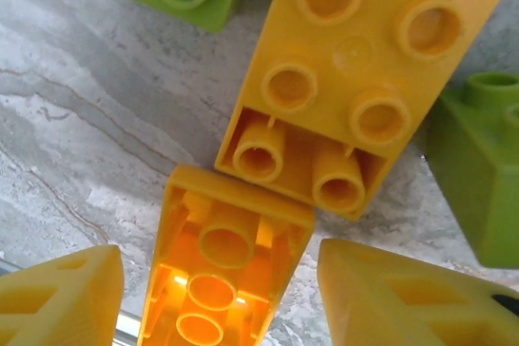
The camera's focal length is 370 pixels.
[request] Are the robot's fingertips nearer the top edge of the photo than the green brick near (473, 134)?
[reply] no
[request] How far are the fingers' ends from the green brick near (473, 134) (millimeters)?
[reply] 62 millimetres
